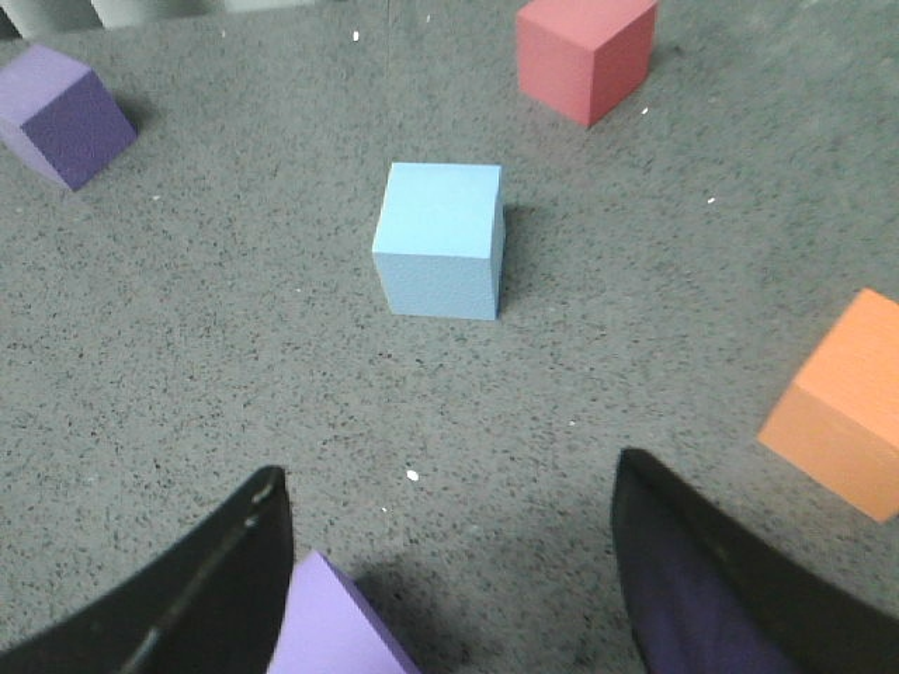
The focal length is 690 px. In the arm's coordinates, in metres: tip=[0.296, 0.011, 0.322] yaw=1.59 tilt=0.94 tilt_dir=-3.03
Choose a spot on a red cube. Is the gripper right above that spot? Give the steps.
Red cube: at (585, 49)
Going straight down, the gripper lands at: (529, 669)
Offset right in the picture ~ 0.059 m
Offset up in the picture ~ 0.317 m
Picture right, in the arm's axes = (cos(yaw), sin(yaw)) = (cos(1.59), sin(1.59)) = (-0.019, 1.000)
Picture up, in the arm's axes = (-sin(yaw), cos(yaw)) = (-1.000, -0.019)
Move = offset right * picture right + offset up * picture up = 0.059 * (-0.019, 1.000) + 0.317 * (-1.000, -0.019) = (-0.318, 0.053) m
Goal = tip + move = (0.296, 0.011) + (-0.318, 0.053) = (-0.022, 0.064) m
Distance to move = sqrt((-0.318)**2 + 0.053**2) = 0.322 m
Lined up (within 0.02 m)? 0.322 >= 0.02, so no
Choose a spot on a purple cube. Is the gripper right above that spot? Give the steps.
Purple cube: at (63, 125)
Going straight down, the gripper lands at: (529, 669)
Offset right in the picture ~ -0.269 m
Offset up in the picture ~ 0.311 m
Picture right, in the arm's axes = (cos(yaw), sin(yaw)) = (cos(1.59), sin(1.59)) = (-0.019, 1.000)
Picture up, in the arm's axes = (-sin(yaw), cos(yaw)) = (-1.000, -0.019)
Move = offset right * picture right + offset up * picture up = -0.269 * (-0.019, 1.000) + 0.311 * (-1.000, -0.019) = (-0.306, -0.275) m
Goal = tip + move = (0.296, 0.011) + (-0.306, -0.275) = (-0.010, -0.264) m
Distance to move = sqrt((-0.306)**2 + (-0.275)**2) = 0.411 m
Lined up (within 0.02 m)? 0.411 >= 0.02, so no
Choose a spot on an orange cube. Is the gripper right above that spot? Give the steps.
Orange cube: at (832, 424)
Going straight down, the gripper lands at: (529, 669)
Offset right in the picture ~ 0.130 m
Offset up in the picture ~ 0.080 m
Picture right, in the arm's axes = (cos(yaw), sin(yaw)) = (cos(1.59), sin(1.59)) = (-0.019, 1.000)
Picture up, in the arm's axes = (-sin(yaw), cos(yaw)) = (-1.000, -0.019)
Move = offset right * picture right + offset up * picture up = 0.130 * (-0.019, 1.000) + 0.080 * (-1.000, -0.019) = (-0.082, 0.128) m
Goal = tip + move = (0.296, 0.011) + (-0.082, 0.128) = (0.214, 0.139) m
Distance to move = sqrt((-0.082)**2 + 0.128**2) = 0.152 m
Lined up (within 0.02 m)? 0.152 >= 0.02, so no
